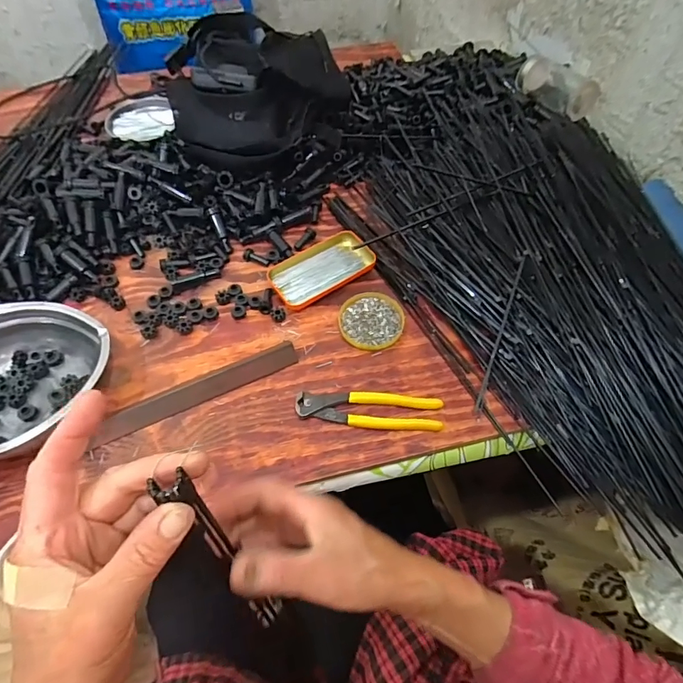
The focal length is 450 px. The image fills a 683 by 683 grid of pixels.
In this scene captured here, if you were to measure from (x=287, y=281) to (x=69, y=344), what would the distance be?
291 millimetres

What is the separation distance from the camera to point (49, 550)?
8.68 inches

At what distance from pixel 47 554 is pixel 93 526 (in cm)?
2.8

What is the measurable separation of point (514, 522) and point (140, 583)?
980 mm

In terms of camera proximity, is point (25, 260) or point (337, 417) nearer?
point (337, 417)

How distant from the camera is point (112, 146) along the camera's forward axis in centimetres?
77.2

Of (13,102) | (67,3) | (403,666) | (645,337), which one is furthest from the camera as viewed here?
(67,3)

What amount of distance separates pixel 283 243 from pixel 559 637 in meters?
0.541

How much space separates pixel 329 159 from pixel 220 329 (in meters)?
0.346

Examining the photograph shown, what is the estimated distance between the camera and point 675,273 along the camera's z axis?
1.902 ft

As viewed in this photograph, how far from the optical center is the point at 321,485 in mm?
502

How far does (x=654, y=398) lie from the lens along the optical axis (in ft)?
1.680

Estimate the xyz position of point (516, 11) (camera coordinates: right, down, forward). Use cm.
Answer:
(37.1, -69.8, 94.4)

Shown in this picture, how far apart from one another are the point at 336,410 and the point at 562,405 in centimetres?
26.0

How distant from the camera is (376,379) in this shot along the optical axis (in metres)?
0.543

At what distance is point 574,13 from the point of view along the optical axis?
78.5 centimetres

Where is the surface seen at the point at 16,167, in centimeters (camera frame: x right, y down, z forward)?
(-55.3, -29.6, 75.9)

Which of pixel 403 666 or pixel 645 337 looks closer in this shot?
pixel 403 666

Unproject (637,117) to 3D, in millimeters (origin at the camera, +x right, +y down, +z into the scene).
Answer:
(467, -352, 703)

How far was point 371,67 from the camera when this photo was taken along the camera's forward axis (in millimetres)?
919

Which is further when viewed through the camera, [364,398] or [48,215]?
[48,215]

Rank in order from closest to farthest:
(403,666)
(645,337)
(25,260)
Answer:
(403,666), (645,337), (25,260)

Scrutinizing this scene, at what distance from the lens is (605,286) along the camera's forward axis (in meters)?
0.559
